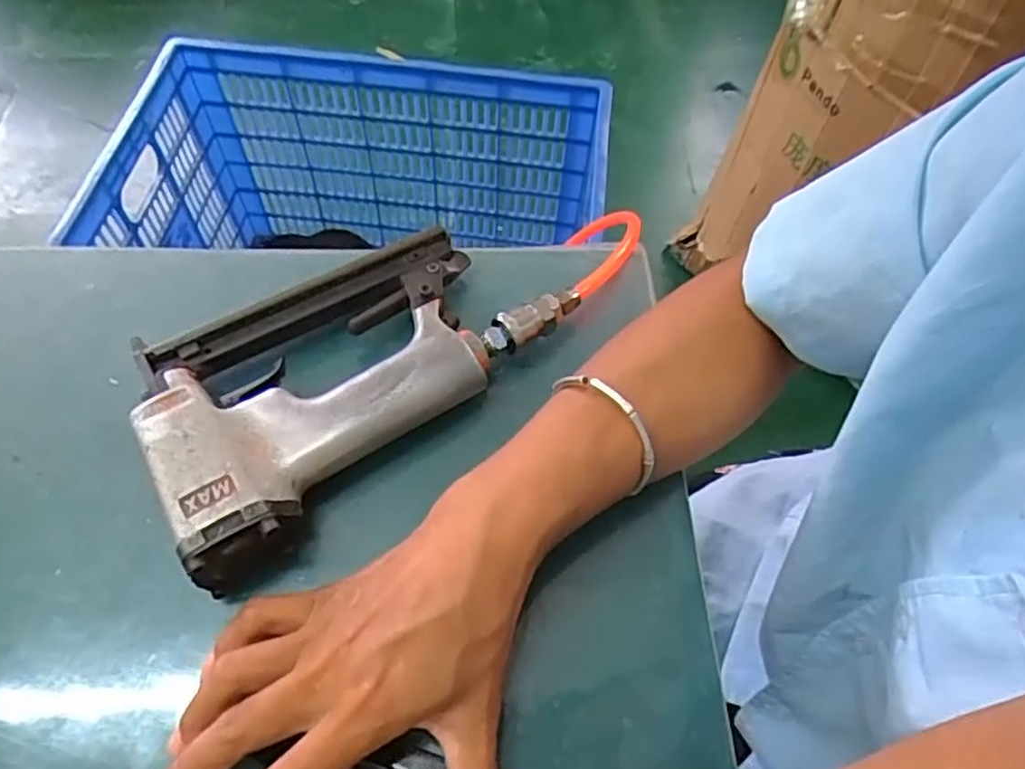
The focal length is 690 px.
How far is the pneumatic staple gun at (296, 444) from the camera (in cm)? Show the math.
Edges: (153, 482), (476, 355)
True size ≈ 17.8 cm
Apparent size = sqrt((476 - 153)^2 + (482 - 355)^2) = 347 px
Depth = focal length * true size / apparent size = 690 * 17.8 / 347 = 35.4 cm
